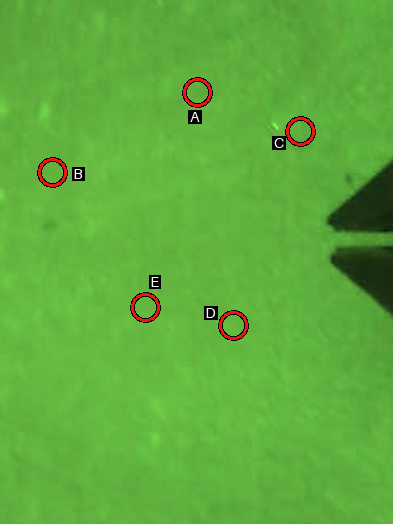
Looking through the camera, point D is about 12.3 inches away.
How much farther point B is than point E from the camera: 3.6 inches.
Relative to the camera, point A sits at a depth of 13.4 inches.
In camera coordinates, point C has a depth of 11.3 inches.
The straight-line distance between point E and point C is 5.1 inches.
